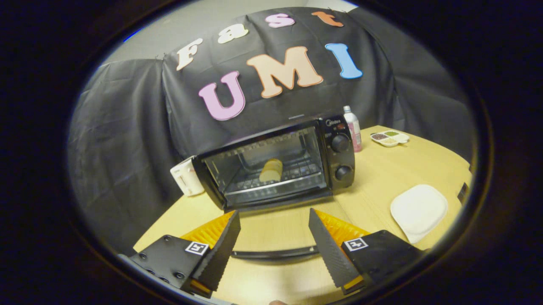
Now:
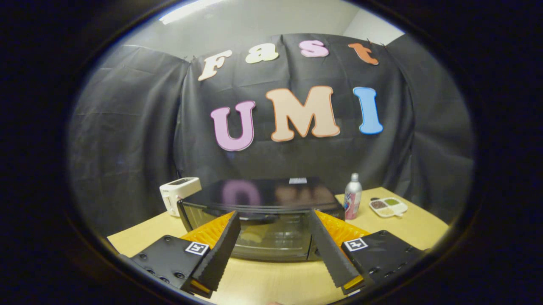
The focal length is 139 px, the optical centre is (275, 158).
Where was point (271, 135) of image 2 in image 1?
[261, 94]
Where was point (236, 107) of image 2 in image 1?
[222, 80]
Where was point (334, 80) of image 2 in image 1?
[306, 41]
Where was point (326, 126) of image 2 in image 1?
[310, 77]
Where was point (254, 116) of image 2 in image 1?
[240, 83]
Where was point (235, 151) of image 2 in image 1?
[231, 118]
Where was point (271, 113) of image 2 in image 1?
[255, 77]
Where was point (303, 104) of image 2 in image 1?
[282, 63]
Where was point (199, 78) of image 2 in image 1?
[177, 68]
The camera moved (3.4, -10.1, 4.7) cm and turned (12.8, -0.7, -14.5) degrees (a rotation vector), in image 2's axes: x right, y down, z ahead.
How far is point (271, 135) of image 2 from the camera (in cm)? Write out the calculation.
In image 1: (261, 94)
Lens distortion: too large to triangulate
Estimated depth ≈ 69.8 cm
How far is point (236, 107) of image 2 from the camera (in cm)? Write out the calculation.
In image 1: (222, 80)
Lens distortion: too large to triangulate
Estimated depth ≈ 71.8 cm
